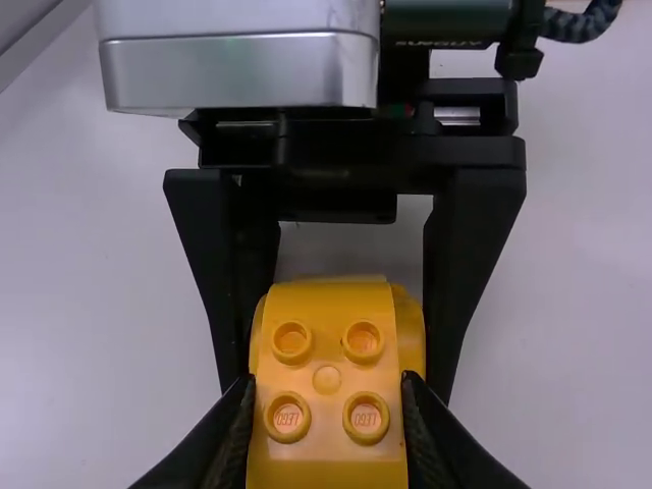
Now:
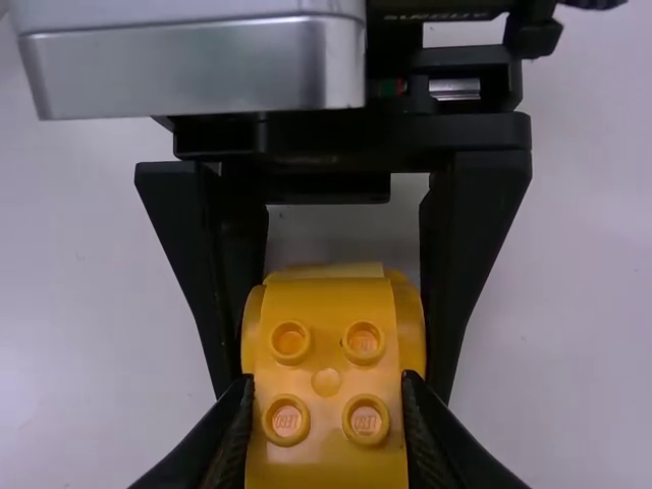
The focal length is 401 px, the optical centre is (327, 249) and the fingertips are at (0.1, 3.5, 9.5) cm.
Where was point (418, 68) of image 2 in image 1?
[424, 96]
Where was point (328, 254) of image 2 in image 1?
[335, 269]
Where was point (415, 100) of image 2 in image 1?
[421, 122]
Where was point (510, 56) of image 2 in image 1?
[506, 86]
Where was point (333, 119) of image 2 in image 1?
[346, 135]
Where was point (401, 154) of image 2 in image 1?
[407, 170]
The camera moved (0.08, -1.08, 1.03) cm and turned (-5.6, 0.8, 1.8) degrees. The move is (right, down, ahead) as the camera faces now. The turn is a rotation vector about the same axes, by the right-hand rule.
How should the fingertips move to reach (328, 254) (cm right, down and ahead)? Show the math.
In image 1: (335, 269)
Lens distortion: small
With the camera's turn undone = (335, 269) rotated by (5.6, -0.8, -1.8) degrees = (329, 230)
Shift in y = 230 − 254 = -24 px
Pixels from centre = 230 − 249 = -19 px
Depth = (focal length × move down − pixels from centre × move ahead) / shift = (401 × (-1.08) − (-19) × 1.03) / (-24) = (-433.08 − (-19.57)) / (-24) = -413.51 / (-24) = 17.2 cm
Right of the camera = (x − centre x) × depth / focal length = (328 − 327) × 17.2 / 401 = 0.0 cm
Down from the camera = (y − centre y) × depth / focal length = (254 − 249) × 17.2 / 401 = 0.2 cm
From the fingertips = (right, down, depth) − fingertips = (0.0, 0.2, 17.2) − (0.1, 3.5, 9.5) = (-0.1, -3.3, 7.7) cm
If I closed now, would that point be between the fingertips? no
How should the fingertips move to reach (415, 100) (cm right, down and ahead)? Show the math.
In image 1: (421, 122)
Lens distortion: small
With the camera's turn undone = (421, 122) rotated by (5.6, -0.8, -1.8) degrees = (414, 75)
Shift in y = 75 − 100 = -25 px
Pixels from centre = 75 − 249 = -174 px
Depth = (focal length × move down − pixels from centre × move ahead) / shift = (401 × (-1.08) − (-174) × 1.03) / (-25) = (-433.08 − (-179.22)) / (-25) = -253.86 / (-25) = 10.2 cm
Right of the camera = (x − centre x) × depth / focal length = (415 − 327) × 10.2 / 401 = 2.2 cm
Down from the camera = (y − centre y) × depth / focal length = (100 − 249) × 10.2 / 401 = -3.8 cm
From the fingertips = (right, down, depth) − fingertips = (2.2, -3.8, 10.2) − (0.1, 3.5, 9.5) = (2.1, -7.3, 0.7) cm
If I closed now, would that point be between the fingertips? no
